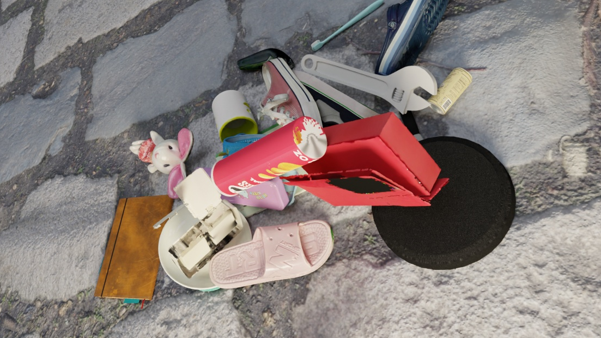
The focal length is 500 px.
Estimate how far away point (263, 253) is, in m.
0.858
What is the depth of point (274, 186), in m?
1.023
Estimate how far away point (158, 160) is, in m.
1.110
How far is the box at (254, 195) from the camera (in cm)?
99.2
